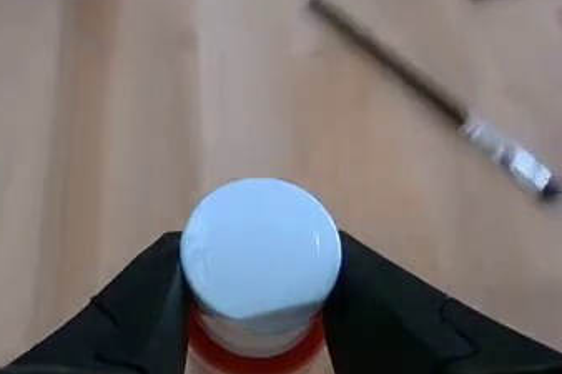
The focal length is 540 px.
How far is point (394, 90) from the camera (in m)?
0.25
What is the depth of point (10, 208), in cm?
24.1
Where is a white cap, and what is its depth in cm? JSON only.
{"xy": [258, 245], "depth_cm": 9.0}
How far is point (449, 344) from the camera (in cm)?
6.4
